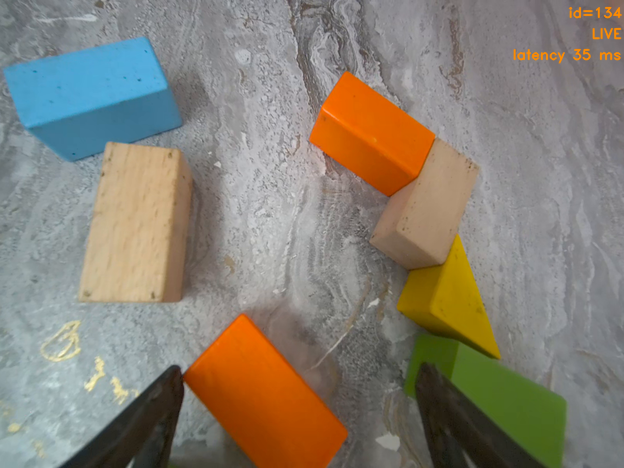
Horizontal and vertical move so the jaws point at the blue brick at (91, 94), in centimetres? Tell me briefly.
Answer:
Roughly 8.9 cm left and 8.6 cm up.
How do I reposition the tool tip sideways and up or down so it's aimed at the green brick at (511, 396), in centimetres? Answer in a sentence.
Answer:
Move 9.2 cm right and 2.6 cm down to align with the green brick at (511, 396).
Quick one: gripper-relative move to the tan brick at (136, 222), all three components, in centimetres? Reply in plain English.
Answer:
6.5 cm left, 4.5 cm up and 2.9 cm forward in the hand's frame.
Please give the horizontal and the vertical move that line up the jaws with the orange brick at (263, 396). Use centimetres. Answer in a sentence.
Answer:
It needs 1.5 cm left and 0.6 cm down.
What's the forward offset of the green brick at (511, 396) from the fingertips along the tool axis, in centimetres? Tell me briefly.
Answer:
Approx. 1.1 cm.
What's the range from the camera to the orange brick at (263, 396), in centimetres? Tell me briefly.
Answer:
Roughly 9.6 cm.
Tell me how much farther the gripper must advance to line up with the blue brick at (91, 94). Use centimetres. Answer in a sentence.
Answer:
I'd say 5.8 cm.
